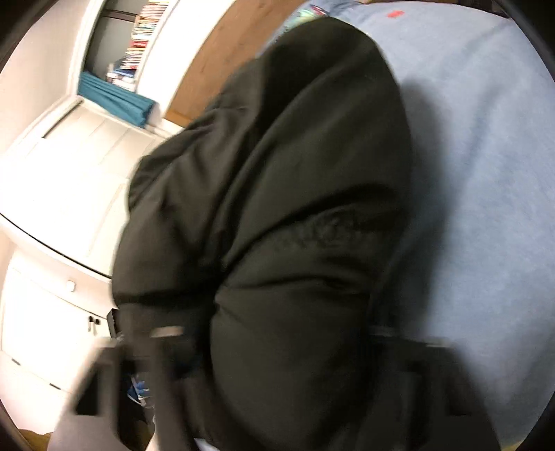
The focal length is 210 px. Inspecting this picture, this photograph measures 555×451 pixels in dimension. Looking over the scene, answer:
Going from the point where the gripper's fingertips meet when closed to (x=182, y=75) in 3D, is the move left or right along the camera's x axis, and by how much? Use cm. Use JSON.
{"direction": "left", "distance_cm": 71.8}

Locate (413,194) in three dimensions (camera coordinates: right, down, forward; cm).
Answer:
(7.8, -2.2, 9.9)

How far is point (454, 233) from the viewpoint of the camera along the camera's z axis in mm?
73

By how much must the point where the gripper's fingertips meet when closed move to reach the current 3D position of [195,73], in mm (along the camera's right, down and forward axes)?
(-594, -1238, 1062)

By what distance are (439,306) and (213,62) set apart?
1.726m

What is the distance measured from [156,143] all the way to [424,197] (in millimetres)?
2120

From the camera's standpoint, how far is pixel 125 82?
117.2 cm

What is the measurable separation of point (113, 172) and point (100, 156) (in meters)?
0.220

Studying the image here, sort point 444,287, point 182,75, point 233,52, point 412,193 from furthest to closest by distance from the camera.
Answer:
point 182,75
point 233,52
point 412,193
point 444,287

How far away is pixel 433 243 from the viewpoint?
8.2 cm

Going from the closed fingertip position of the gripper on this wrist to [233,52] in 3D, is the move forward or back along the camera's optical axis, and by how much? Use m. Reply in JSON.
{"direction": "forward", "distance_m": 0.936}

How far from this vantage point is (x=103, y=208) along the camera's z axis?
1.116 m

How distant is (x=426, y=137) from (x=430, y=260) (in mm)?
76

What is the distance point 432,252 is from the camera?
0.265 feet

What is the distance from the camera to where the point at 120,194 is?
1.239 meters

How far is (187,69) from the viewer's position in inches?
45.81

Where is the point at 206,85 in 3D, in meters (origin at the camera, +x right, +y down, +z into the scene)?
(-0.516, -1.130, 1.289)

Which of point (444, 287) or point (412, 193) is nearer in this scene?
point (444, 287)

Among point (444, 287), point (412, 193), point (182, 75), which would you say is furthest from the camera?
point (182, 75)

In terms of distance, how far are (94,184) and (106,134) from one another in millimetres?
591

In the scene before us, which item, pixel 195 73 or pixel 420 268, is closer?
pixel 420 268

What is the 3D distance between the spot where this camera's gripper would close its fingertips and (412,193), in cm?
10.1

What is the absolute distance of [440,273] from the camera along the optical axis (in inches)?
2.89

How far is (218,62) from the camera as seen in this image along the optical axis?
3.693 ft

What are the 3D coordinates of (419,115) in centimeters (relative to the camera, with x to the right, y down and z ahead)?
(9.8, -7.9, 10.2)

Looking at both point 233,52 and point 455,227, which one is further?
point 233,52
